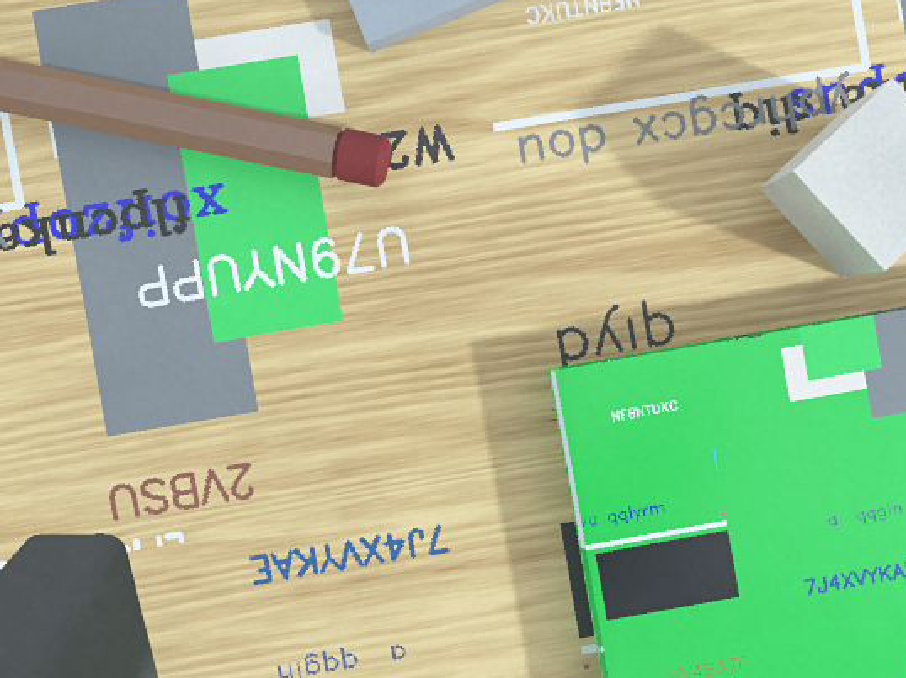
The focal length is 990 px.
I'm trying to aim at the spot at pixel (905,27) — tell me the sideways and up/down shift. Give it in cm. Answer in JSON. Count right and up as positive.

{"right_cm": 7.5, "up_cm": 3.0}

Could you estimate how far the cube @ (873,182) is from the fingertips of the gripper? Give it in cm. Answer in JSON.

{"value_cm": 11.5}

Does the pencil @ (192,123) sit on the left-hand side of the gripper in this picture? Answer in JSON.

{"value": true}

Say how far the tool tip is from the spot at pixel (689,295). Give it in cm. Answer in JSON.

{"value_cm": 11.7}

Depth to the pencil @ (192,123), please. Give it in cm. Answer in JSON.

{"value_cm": 18.8}

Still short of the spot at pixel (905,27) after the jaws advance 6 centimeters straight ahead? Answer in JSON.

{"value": true}

